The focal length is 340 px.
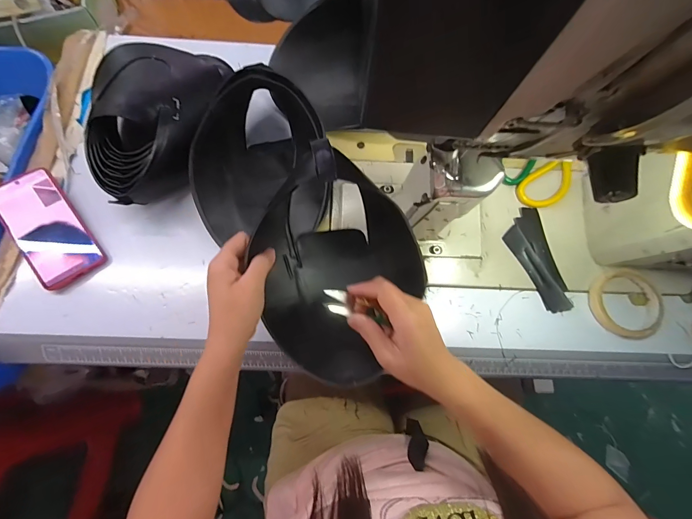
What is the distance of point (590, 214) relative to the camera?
472 mm

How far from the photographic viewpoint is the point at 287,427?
535 millimetres

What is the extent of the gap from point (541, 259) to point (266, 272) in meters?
0.37

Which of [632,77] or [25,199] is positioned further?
[25,199]

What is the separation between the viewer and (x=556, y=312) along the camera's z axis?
0.46 meters

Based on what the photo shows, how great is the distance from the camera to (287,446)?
515 millimetres

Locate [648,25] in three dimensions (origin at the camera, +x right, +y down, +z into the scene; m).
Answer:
(0.102, -0.079, 0.115)

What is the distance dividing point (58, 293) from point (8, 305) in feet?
0.20

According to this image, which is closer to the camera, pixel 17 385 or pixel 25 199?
pixel 25 199

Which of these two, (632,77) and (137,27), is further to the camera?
(137,27)

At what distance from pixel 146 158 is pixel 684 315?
2.391 feet

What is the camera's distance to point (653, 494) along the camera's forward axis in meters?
1.05

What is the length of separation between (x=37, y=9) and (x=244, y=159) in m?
0.53

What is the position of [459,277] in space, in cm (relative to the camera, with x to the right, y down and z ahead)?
(15.9, 2.5, 48.0)

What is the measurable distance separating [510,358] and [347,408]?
255 mm

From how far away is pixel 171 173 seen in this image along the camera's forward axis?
0.46 m

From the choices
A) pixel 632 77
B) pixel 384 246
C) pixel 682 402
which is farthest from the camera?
pixel 682 402

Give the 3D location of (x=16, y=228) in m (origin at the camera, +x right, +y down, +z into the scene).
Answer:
(-0.434, -0.041, 0.450)

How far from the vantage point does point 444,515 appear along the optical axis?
0.27m

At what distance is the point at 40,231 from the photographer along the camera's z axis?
458 mm

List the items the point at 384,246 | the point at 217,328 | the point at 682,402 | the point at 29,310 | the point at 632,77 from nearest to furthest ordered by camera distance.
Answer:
the point at 632,77 → the point at 217,328 → the point at 384,246 → the point at 29,310 → the point at 682,402

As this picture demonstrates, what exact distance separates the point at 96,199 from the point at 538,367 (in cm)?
65.9

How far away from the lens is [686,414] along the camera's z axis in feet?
3.49
